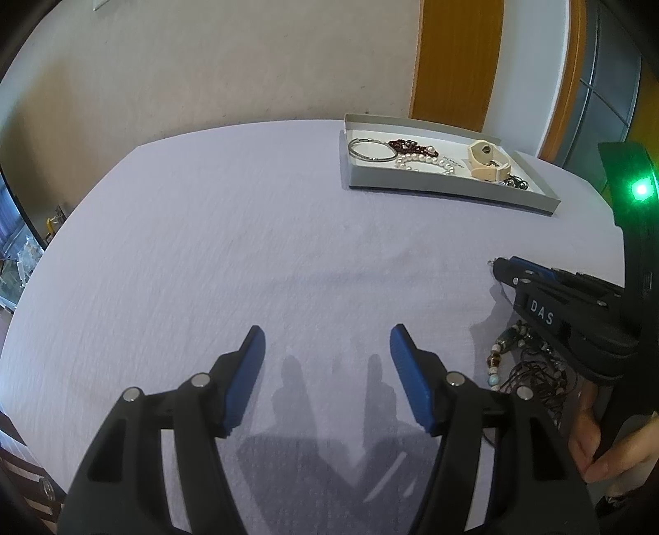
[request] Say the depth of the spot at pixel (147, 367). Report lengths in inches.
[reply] Depth: 5.2in.
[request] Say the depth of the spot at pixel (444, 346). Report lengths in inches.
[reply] Depth: 5.8in.
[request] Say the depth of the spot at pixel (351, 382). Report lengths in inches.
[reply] Depth: 5.3in.
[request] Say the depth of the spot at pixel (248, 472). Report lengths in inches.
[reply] Depth: 3.9in.
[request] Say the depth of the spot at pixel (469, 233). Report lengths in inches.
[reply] Depth: 8.5in.
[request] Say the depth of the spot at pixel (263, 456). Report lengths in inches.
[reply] Depth: 4.2in.
